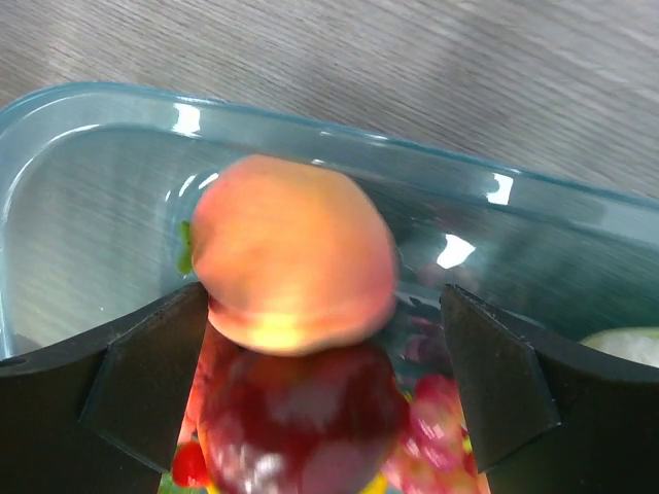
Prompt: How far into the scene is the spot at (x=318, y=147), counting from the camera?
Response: 0.105 m

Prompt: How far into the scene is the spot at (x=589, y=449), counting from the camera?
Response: 0.066 m

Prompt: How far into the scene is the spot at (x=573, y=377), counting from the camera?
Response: 0.069 m

